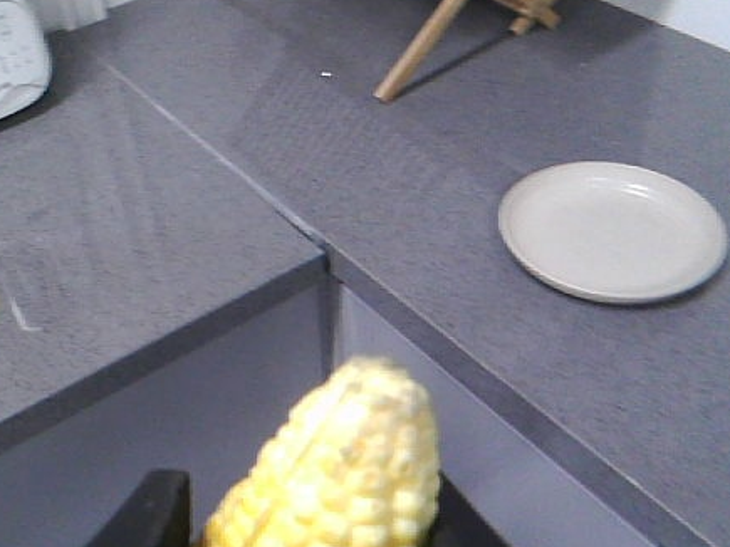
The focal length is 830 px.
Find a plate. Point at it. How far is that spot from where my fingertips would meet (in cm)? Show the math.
Where the fingertips would meet: pixel (299, 530), depth ≈ 12.0 cm
Plate: pixel (606, 232), depth ≈ 80.0 cm
Ahead = object depth - fingertip depth = 80.0 - 12.0 = 68.0 cm
Right of the fingertips ≈ 29.4 cm
Down from the fingertips ≈ -11.7 cm
Straight-line distance = √(ahead² + right² + down²) = √(68.0² + 29.4² + (-11.7)²) = 75.0 cm
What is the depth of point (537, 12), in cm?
106.3
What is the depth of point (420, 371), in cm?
79.9
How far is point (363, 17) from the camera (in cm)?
115.7
